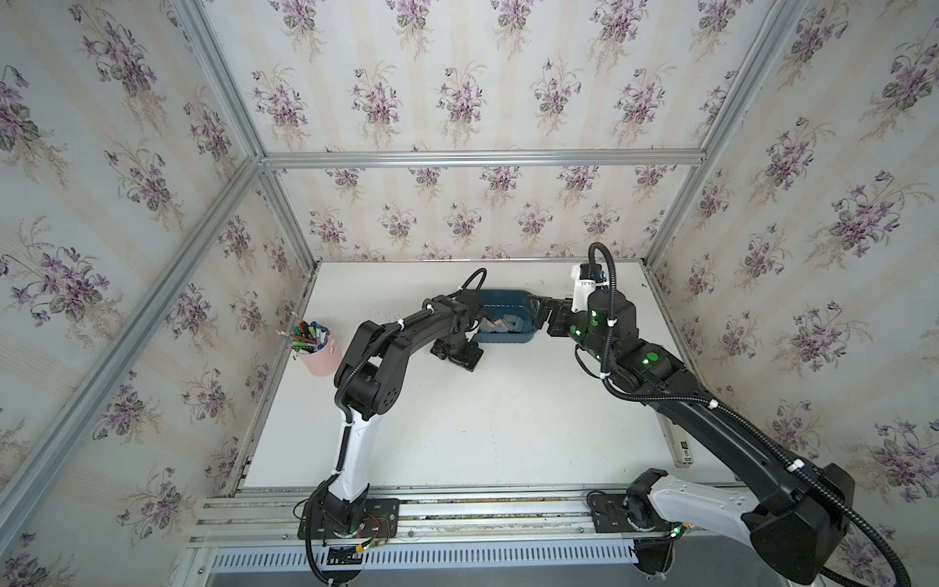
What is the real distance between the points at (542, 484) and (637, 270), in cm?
76.6
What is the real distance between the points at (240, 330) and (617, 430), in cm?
96.5
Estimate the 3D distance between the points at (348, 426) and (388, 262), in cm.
74.7
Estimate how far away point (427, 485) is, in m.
0.792
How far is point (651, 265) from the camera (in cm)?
124.9
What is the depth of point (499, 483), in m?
0.787
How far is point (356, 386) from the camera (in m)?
0.551
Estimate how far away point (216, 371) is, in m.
0.809
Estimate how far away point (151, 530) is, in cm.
63.9
